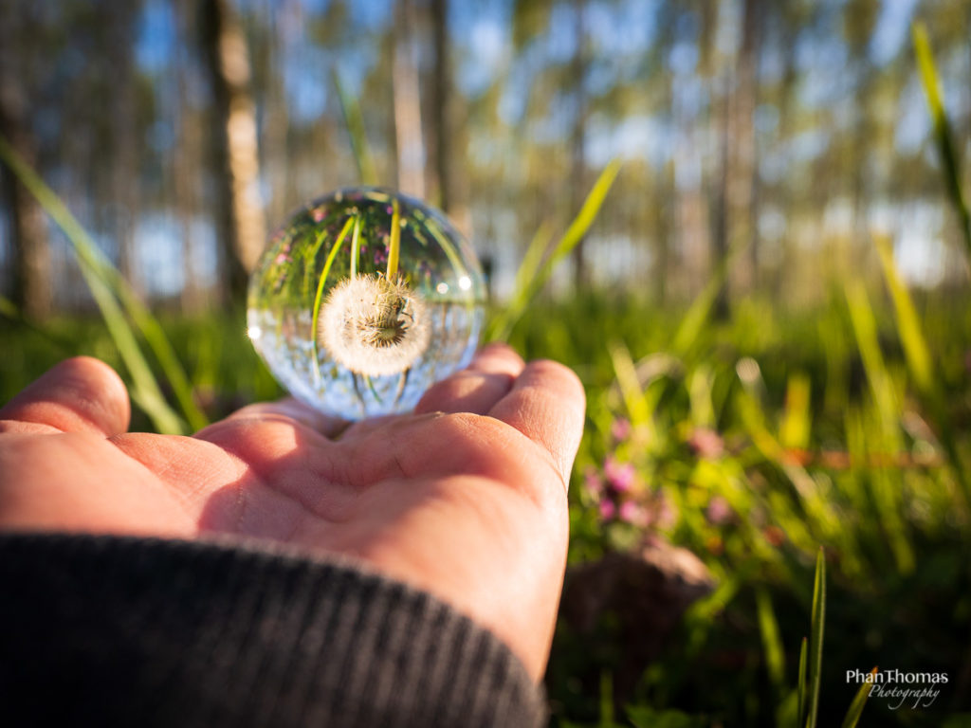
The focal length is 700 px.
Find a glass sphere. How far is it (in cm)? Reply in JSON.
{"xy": [365, 301], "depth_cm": 16.4}
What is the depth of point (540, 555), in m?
0.110
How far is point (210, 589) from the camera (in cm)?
9.1
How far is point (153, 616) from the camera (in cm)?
8.8
